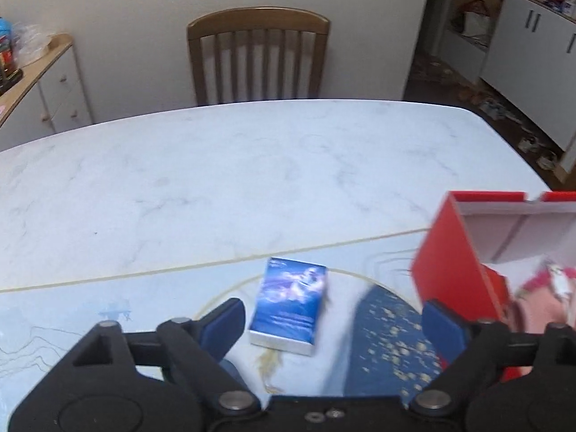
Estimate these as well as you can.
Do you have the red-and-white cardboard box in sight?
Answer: Yes.
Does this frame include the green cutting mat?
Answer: No.
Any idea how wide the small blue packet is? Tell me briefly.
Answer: Something like 2.0 inches.
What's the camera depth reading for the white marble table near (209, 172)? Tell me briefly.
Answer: 15.0 inches from the camera.
